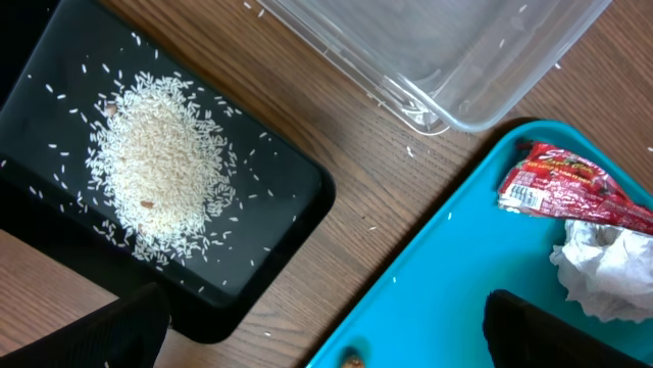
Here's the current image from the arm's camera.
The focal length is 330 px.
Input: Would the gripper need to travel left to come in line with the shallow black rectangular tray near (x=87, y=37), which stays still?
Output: yes
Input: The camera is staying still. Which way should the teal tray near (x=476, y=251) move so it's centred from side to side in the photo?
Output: left
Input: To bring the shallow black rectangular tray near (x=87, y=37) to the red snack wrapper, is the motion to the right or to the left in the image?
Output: right
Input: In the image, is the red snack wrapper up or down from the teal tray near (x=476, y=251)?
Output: up
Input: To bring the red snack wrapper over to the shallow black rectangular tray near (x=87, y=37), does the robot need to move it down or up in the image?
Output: up
